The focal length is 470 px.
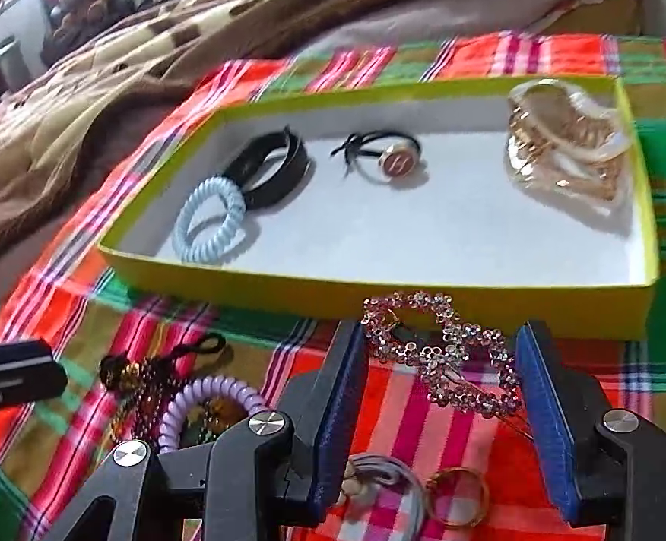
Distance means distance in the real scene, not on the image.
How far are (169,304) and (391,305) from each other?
0.524 ft

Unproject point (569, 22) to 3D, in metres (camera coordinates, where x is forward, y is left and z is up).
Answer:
(0.635, -0.386, 0.419)

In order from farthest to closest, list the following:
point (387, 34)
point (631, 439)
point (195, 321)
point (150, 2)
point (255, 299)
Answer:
point (150, 2) → point (387, 34) → point (195, 321) → point (255, 299) → point (631, 439)

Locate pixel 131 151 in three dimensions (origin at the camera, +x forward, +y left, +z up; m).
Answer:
(0.565, 0.272, 0.145)

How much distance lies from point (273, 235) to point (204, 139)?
0.120 metres

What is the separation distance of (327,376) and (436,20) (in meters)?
0.591

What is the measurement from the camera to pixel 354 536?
0.140 metres

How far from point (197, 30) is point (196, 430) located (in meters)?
0.875

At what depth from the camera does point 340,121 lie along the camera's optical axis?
0.298 meters

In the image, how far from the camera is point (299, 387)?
0.097 m

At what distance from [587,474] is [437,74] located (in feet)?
1.025

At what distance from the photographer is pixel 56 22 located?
184.4cm

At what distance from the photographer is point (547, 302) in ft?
0.467

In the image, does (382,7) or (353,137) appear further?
(382,7)

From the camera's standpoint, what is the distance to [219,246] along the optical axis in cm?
25.1

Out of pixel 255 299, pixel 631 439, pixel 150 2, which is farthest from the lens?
pixel 150 2

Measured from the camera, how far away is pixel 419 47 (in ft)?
1.197

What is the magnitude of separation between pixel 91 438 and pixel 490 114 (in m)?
0.282

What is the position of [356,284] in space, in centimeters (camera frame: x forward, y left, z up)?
(16.9, -0.8, -0.5)

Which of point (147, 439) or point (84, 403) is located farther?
point (84, 403)

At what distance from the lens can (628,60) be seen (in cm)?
25.9

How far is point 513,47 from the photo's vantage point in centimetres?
30.7

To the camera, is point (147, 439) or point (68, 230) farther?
point (68, 230)
